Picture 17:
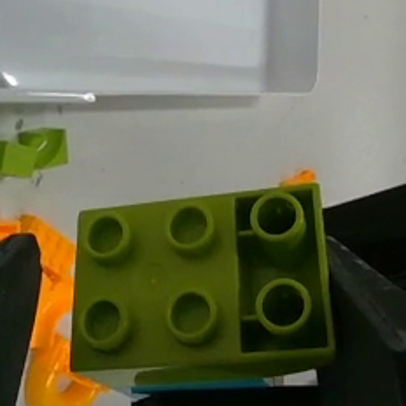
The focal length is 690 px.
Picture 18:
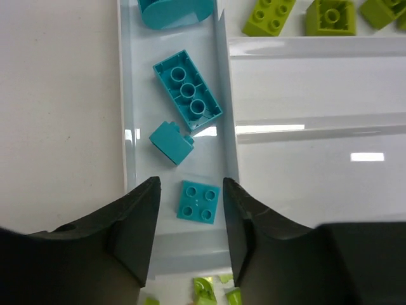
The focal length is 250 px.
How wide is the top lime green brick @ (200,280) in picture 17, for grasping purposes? 34 mm
